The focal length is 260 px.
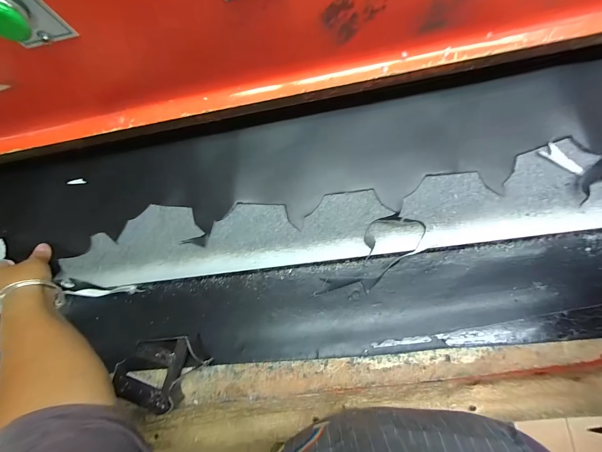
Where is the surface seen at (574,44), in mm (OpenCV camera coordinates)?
(346, -230, 336)

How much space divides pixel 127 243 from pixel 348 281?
1.215 feet

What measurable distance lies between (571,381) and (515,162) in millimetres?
296

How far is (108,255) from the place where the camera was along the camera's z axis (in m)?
0.437

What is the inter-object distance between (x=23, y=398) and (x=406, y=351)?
1.436 feet

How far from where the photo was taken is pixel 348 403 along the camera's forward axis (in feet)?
1.164

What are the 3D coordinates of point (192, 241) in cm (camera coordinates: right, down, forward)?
(-17.3, 2.5, 42.0)

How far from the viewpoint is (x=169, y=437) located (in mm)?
360

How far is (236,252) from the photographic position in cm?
41.8

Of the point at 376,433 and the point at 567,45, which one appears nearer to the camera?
the point at 376,433

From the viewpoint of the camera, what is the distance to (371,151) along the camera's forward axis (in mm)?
411

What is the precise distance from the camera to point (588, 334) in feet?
1.160

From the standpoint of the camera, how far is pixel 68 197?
46.7 centimetres

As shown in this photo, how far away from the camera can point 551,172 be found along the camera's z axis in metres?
0.377

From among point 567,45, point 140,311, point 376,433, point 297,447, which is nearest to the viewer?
point 376,433

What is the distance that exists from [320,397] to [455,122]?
0.453 meters

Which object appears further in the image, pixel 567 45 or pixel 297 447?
pixel 567 45

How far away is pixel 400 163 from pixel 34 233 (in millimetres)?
622

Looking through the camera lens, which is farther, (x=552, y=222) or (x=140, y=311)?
(x=140, y=311)

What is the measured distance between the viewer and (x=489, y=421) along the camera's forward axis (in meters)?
0.237

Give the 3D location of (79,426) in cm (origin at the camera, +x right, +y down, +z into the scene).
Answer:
(-20.7, 18.7, 24.7)

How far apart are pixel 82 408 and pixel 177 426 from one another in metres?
0.150

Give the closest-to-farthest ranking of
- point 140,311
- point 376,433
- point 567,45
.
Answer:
point 376,433, point 567,45, point 140,311
